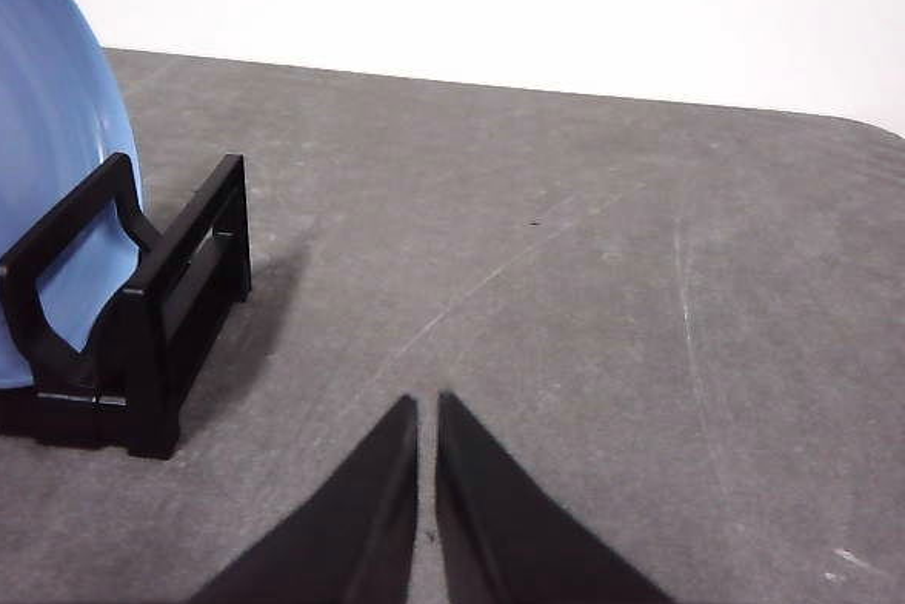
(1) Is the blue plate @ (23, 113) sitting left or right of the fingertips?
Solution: left
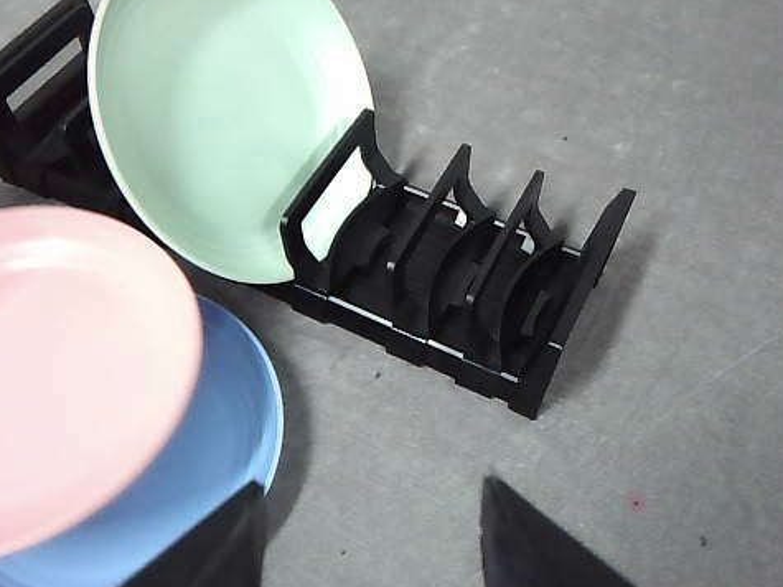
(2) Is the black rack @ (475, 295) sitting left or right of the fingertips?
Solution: right
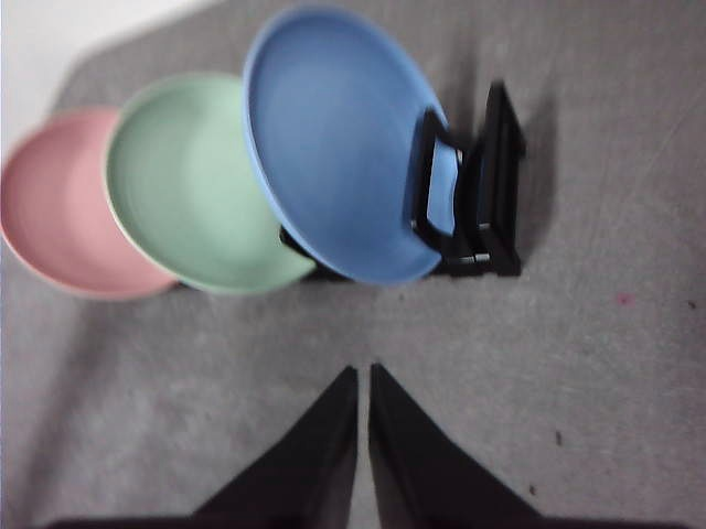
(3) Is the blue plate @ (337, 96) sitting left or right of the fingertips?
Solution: left
